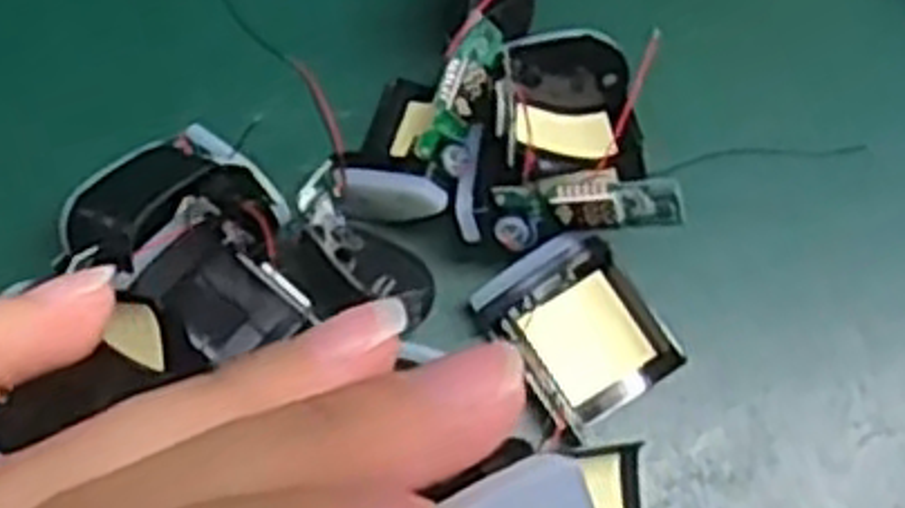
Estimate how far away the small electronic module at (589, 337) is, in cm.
30.4
